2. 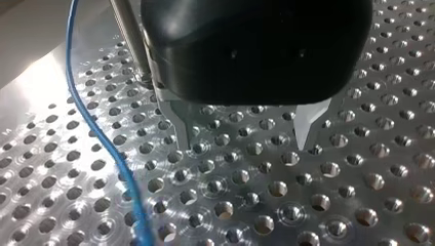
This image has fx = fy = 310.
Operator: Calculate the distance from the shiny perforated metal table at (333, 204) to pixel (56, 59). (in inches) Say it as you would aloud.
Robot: ten inches
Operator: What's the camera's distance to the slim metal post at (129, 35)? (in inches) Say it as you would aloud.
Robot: eight inches
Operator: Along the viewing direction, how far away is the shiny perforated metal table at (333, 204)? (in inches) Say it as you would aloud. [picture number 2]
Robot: six inches
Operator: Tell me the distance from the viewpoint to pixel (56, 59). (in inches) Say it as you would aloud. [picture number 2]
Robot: eleven inches
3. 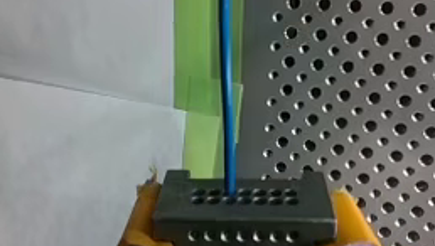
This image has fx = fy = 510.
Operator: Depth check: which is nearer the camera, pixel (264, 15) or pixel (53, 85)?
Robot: pixel (264, 15)
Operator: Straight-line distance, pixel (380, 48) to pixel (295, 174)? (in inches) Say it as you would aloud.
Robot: four inches
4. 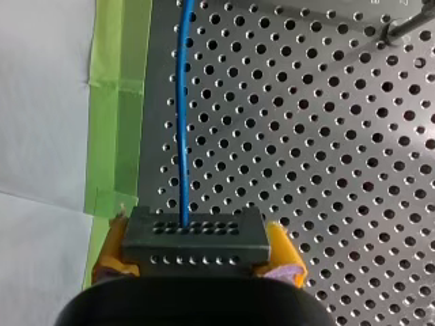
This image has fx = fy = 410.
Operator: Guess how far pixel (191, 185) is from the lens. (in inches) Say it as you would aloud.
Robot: fourteen inches
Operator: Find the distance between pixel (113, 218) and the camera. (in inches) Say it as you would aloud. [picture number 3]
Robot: seventeen inches
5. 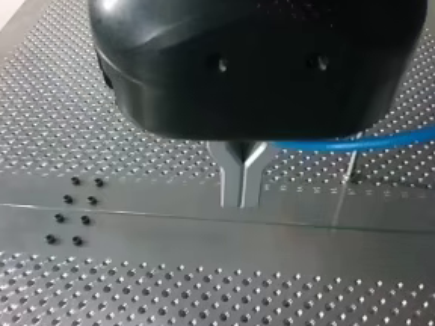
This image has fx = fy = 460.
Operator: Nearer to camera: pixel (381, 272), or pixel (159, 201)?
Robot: pixel (381, 272)
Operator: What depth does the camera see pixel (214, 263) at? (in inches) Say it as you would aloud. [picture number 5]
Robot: nineteen inches
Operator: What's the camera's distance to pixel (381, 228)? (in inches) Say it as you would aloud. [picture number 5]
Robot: twenty inches
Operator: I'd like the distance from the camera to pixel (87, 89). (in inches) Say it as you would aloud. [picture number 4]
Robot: fourteen inches
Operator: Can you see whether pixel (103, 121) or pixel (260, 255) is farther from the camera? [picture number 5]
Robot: pixel (103, 121)
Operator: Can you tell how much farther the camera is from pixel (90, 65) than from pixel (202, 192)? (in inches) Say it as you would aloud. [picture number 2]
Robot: four inches
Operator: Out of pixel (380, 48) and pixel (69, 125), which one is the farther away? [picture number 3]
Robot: pixel (69, 125)
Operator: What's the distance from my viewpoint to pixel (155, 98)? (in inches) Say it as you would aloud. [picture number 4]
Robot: fourteen inches
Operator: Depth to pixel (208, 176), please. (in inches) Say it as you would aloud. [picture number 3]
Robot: sixteen inches
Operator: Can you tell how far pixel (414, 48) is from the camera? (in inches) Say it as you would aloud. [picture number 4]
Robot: thirteen inches
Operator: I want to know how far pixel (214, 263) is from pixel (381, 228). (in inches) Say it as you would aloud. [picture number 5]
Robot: seven inches
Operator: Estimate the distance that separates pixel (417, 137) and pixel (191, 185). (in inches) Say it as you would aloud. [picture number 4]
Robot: seven inches
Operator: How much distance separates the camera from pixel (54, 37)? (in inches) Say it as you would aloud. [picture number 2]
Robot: twelve inches
